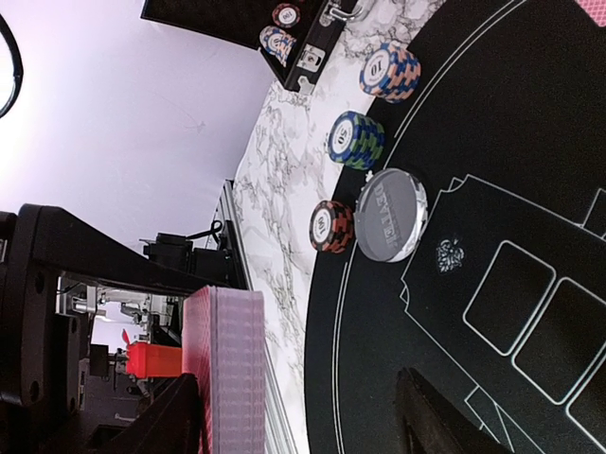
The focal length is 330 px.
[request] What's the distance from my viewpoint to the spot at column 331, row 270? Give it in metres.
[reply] About 0.260 m.
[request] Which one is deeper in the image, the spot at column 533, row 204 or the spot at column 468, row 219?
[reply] The spot at column 468, row 219.
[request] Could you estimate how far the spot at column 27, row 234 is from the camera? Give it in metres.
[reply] About 0.084 m.
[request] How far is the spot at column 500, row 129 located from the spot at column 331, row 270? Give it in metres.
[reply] About 0.166 m.
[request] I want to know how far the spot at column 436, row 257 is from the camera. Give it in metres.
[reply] About 0.169 m.
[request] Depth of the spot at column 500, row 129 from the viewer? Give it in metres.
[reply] About 0.140 m.
